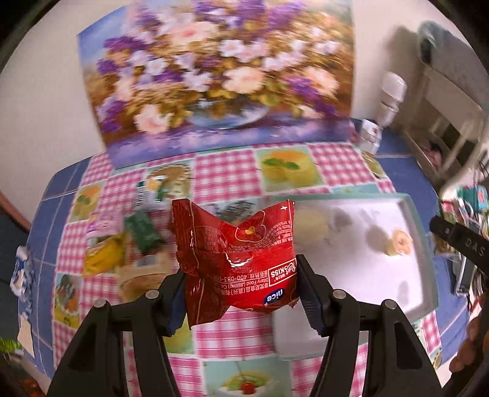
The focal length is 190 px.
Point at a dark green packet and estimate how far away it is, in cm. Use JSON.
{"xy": [144, 234], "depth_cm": 27.5}
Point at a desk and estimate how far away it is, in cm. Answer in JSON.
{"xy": [226, 174], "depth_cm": 35.9}
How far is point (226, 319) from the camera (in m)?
0.225
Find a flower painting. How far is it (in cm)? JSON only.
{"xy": [214, 76], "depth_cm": 29.1}
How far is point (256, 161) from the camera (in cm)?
37.2
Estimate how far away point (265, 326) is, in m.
0.217
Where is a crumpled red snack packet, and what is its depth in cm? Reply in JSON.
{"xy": [235, 260], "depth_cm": 8.4}
